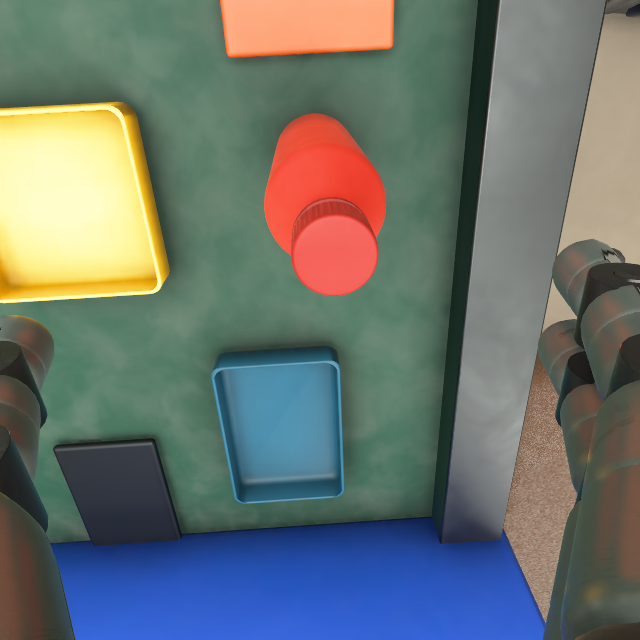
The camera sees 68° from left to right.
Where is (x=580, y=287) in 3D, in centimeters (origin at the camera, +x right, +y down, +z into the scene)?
(5.9, -0.7, 10.7)

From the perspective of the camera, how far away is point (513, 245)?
1.045ft

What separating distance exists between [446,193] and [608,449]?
0.299m

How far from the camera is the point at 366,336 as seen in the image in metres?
0.388

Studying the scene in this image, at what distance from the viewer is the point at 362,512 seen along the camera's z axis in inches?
19.15

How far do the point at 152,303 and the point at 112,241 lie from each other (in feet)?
0.180

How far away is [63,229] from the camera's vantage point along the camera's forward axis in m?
0.331

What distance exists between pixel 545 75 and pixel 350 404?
27.9 cm

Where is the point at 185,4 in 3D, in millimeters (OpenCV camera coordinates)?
(-78, -183, 277)

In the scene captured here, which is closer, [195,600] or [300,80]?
[300,80]

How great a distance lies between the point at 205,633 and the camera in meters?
0.399

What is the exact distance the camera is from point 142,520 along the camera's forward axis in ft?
1.521

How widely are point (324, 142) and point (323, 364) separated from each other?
0.228 m

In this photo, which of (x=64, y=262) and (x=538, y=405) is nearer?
(x=64, y=262)

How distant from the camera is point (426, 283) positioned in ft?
1.206

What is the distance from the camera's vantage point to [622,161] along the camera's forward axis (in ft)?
3.421

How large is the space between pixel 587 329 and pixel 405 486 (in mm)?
412

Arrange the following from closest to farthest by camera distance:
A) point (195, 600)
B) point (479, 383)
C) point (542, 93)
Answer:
point (542, 93) < point (479, 383) < point (195, 600)

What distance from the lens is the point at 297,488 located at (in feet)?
1.455

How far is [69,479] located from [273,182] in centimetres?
37.8

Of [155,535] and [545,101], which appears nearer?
[545,101]

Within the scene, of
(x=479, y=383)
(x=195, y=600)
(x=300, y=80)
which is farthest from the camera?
(x=195, y=600)

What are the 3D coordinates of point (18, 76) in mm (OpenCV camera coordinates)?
(-183, -148, 290)
